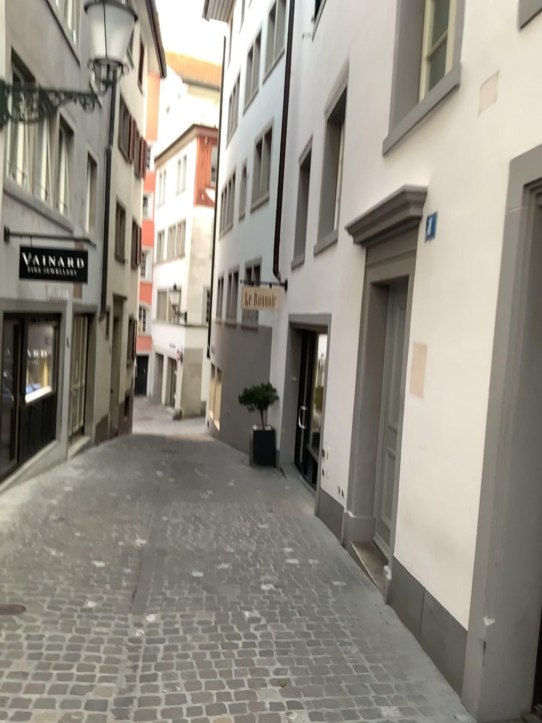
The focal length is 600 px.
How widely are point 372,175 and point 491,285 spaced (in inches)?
96.3

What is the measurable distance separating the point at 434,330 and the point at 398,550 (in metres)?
1.55

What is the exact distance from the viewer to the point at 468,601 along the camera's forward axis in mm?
2783

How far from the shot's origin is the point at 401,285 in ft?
14.5

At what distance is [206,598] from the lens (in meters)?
3.98

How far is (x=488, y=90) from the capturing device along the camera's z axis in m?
2.91

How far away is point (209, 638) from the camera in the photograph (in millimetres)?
3402

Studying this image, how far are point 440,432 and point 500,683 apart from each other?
1231mm

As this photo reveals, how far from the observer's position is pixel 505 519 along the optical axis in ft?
8.55

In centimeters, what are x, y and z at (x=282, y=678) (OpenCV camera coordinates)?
(5, 157, 298)

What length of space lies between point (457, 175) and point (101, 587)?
341 centimetres

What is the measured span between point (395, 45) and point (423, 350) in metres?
2.75

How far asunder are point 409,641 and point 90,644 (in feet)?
5.81

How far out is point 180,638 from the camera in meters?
3.39

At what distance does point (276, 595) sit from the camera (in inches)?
161

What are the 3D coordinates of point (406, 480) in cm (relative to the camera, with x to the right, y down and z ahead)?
(87, 79, 393)

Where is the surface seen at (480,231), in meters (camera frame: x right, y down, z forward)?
(1.01, -0.62, 2.93)

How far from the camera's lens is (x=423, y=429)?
11.9 ft
